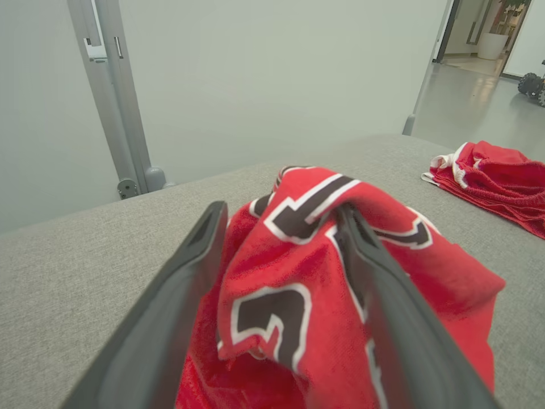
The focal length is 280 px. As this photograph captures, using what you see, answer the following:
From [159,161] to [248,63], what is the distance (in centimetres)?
29.0

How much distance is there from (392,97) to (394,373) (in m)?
1.010

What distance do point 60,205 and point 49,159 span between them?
96 mm

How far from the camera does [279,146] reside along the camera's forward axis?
2.518 ft

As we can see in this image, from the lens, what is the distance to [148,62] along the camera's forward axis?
1.626 ft

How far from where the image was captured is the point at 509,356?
7.46 inches

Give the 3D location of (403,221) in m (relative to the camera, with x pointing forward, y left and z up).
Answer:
(0.104, -0.049, -0.006)

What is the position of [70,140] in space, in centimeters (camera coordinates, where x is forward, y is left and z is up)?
(48.8, 36.4, 11.5)

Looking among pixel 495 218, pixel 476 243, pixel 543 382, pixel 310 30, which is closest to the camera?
pixel 543 382

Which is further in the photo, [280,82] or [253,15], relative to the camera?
[280,82]

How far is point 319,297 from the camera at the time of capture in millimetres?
88

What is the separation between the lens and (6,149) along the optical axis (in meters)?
0.440

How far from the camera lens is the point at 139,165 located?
23.05 inches

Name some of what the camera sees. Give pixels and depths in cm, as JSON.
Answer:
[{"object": "garment", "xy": [278, 284], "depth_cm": 9.0}]

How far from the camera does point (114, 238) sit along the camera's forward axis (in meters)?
0.253

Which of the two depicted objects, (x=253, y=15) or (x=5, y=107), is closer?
(x=5, y=107)

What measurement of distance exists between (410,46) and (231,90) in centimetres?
60.6

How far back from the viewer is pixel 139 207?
0.302 metres
